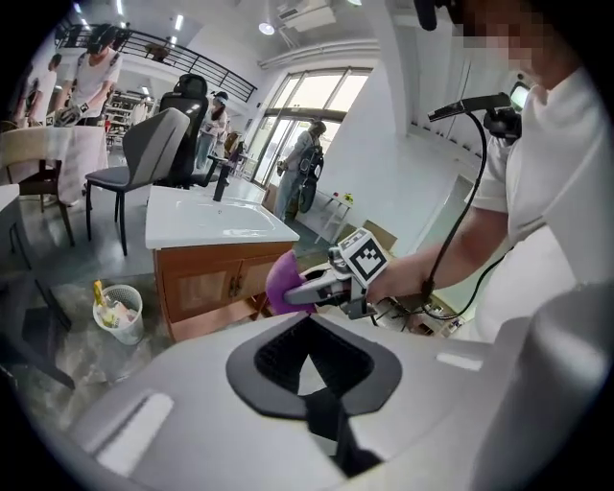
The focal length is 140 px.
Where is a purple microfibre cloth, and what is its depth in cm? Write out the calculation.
Pixel: (284, 276)
Endpoints: (266, 294), (306, 280)
Span in the image = √((306 − 266)² + (294 − 280)²) = 42 px
Actual span ≈ 8.0 cm
Depth = focal length × actual span / span in the image = 140 × 8.0 / 42 = 26.7 cm
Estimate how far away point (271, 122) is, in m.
4.237
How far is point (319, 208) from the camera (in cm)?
298.4
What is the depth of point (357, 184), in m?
2.676
